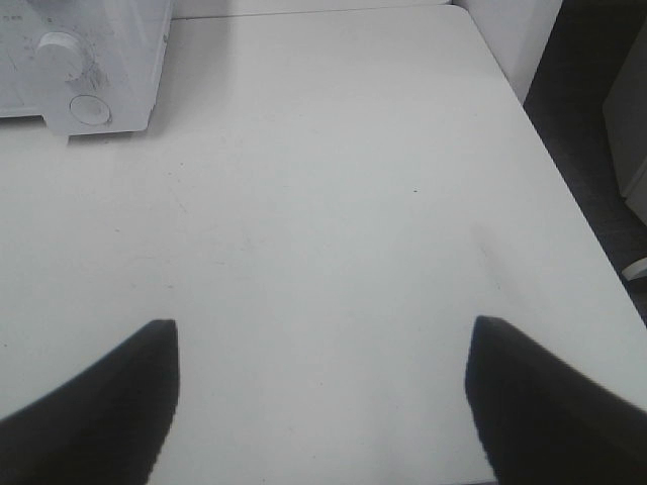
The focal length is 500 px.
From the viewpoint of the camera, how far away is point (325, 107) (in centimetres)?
55.9

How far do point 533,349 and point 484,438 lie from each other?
1.03 inches

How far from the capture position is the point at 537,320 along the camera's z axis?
390 mm

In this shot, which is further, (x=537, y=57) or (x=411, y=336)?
(x=537, y=57)

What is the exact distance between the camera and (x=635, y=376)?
1.189 ft

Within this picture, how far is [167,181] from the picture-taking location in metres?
0.485

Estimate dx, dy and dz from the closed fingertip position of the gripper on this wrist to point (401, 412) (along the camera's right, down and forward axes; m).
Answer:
(0.053, 0.096, 0.224)

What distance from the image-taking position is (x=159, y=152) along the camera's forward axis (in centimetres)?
51.2

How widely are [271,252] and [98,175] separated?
19.5 centimetres

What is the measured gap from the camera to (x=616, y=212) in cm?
138.6

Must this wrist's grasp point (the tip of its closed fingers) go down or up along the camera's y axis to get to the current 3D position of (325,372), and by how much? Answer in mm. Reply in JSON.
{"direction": "down", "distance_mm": 75}

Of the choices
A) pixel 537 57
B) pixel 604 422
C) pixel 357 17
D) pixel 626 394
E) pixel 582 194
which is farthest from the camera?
pixel 582 194

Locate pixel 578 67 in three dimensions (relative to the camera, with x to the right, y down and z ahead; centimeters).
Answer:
(90.7, -56.0, 181.9)

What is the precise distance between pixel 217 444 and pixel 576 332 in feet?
0.890

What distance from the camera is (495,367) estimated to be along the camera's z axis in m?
0.105

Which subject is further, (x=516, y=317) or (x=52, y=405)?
(x=516, y=317)

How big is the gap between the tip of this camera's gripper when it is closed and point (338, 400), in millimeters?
247

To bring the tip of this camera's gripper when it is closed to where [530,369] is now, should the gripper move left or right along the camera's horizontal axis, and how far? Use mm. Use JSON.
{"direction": "right", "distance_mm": 37}

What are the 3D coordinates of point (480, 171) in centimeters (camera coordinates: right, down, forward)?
(15.3, -5.2, 49.4)

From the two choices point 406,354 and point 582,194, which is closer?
point 406,354

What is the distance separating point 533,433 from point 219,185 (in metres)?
0.421

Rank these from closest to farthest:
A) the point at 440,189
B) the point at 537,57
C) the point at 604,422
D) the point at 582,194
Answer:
the point at 604,422
the point at 440,189
the point at 537,57
the point at 582,194

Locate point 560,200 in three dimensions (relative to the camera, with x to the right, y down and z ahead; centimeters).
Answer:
(21.8, -2.2, 46.9)

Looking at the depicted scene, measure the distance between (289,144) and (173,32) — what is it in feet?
0.874

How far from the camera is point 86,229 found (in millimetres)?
447

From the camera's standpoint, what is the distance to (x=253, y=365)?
1.200 feet

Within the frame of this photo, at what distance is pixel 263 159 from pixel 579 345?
0.320 m
